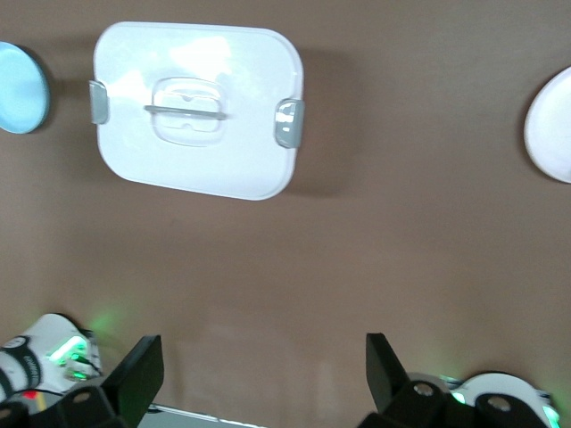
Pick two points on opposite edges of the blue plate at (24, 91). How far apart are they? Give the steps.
True span ≈ 17.1 cm
Edges: (24, 52), (24, 133)
Span in pixels = 133 - 52 = 81 px
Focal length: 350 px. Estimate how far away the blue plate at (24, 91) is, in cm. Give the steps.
Distance = focal length * true span / span in pixels = 350 * 17.1 / 81 = 73.9 cm
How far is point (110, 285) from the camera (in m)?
0.84
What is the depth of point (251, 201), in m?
0.69
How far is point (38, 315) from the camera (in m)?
0.93
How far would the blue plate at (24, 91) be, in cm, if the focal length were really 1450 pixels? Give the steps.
Distance = focal length * true span / span in pixels = 1450 * 17.1 / 81 = 306.1 cm
